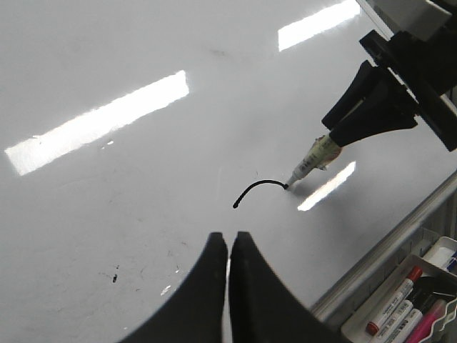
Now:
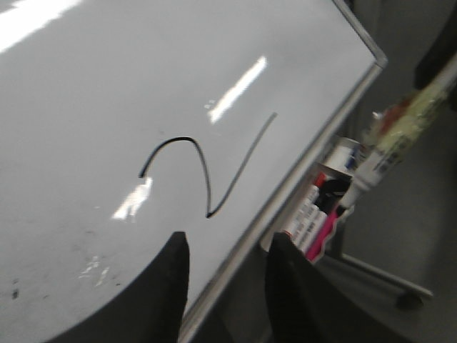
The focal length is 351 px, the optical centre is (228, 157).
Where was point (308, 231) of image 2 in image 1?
[400, 328]
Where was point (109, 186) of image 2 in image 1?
[207, 208]
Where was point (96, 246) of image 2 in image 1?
[186, 257]
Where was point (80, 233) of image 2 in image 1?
[176, 242]
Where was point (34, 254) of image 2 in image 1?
[137, 249]
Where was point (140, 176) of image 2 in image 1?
[234, 206]
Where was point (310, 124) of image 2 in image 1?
[405, 200]
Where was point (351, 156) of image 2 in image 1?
[453, 258]
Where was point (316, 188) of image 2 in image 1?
[411, 282]
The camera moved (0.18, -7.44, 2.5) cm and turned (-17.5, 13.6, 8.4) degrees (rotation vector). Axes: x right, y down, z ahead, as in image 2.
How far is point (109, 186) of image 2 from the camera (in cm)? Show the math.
In image 1: (207, 208)
Lens distortion: small
Without the rotation = (207, 208) rotated by (17.5, -13.6, -8.4) degrees = (120, 109)
Disparity in y = 109 - 186 = -77 px
Pixels from centre = 109 - 157 = -48 px
Depth = (focal length * move down - pixels from centre * move ahead) / disparity = (351 * (-7.44) - (-48) * 2.5) / (-77) = (-2611.44 - (-120)) / (-77) = -2491.44 / (-77) = 32.4 cm
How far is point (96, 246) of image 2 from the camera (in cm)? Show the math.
In image 1: (186, 257)
Lens distortion: small
Without the rotation = (186, 257) rotated by (17.5, -13.6, -8.4) degrees = (108, 161)
Disparity in y = 161 - 246 = -85 px
Pixels from centre = 161 - 157 = 4 px
Depth = (focal length * move down - pixels from centre * move ahead) / disparity = (351 * (-7.44) - 4 * 2.5) / (-85) = (-2611.44 - 10) / (-85) = -2621.44 / (-85) = 30.8 cm
